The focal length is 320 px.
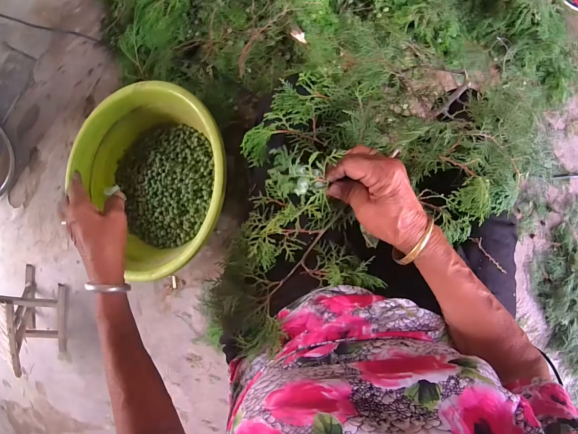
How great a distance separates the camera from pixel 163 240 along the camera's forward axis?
795 mm

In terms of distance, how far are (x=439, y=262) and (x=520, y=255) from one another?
665mm

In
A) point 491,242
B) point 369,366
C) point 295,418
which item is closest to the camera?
point 295,418

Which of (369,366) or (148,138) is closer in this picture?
(369,366)

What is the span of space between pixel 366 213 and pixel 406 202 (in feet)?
0.130

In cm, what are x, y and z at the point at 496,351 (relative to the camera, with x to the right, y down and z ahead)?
(20.5, 13.2, 24.2)

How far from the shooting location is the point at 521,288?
696 millimetres

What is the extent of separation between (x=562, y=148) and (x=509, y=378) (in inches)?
33.20

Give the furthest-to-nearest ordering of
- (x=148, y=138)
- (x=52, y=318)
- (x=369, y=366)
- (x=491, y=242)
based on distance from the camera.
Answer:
(x=52, y=318)
(x=148, y=138)
(x=491, y=242)
(x=369, y=366)

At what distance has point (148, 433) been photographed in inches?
9.53

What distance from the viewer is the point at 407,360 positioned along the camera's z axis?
0.227 metres

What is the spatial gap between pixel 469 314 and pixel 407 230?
108 millimetres

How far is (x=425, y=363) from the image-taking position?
21.6 centimetres

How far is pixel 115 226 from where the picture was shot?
294 millimetres

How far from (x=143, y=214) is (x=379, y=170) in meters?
0.699

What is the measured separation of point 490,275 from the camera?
31.3cm

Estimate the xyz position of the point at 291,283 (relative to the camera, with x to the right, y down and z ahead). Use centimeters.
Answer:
(0.2, 7.4, 34.7)

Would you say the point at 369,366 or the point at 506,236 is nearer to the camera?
the point at 369,366

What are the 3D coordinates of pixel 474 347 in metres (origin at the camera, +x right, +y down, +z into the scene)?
(0.187, 0.131, 0.259)

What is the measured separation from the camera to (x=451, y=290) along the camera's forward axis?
10.80 inches

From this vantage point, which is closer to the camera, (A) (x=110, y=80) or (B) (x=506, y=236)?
(B) (x=506, y=236)

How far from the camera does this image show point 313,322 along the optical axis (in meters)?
0.293

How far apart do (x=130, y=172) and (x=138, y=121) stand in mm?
146
